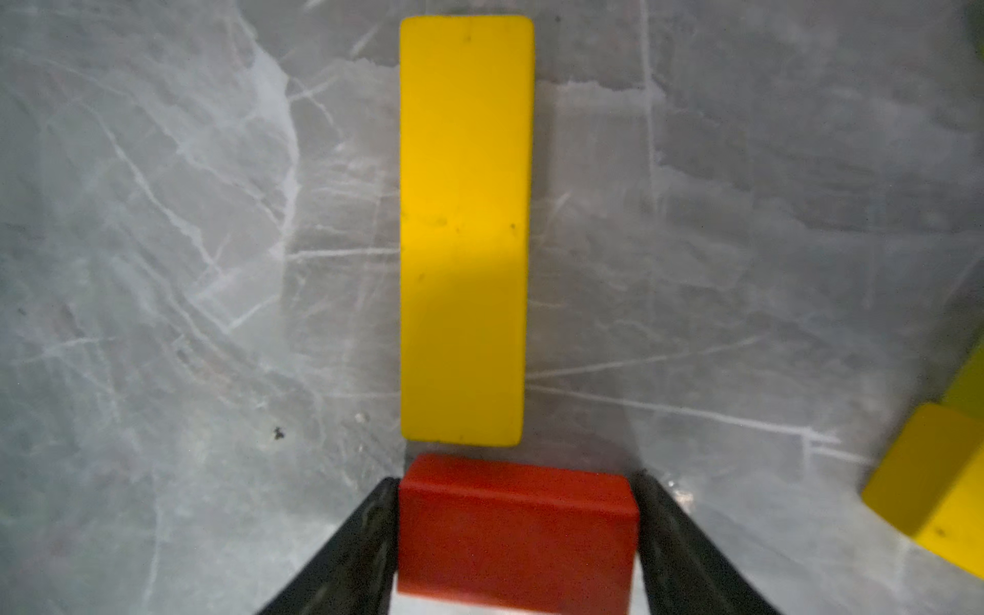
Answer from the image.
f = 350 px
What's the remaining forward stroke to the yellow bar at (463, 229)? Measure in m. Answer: 0.014 metres from the fingertips.
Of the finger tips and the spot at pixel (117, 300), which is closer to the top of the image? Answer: The spot at pixel (117, 300) is closer to the top edge than the finger tips.
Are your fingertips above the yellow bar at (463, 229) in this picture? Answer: No.
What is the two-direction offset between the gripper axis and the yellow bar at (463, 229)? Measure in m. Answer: Move the gripper 0.009 metres left and 0.067 metres up.
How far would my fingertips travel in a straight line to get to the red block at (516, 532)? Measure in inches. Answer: That's about 0.5 inches.
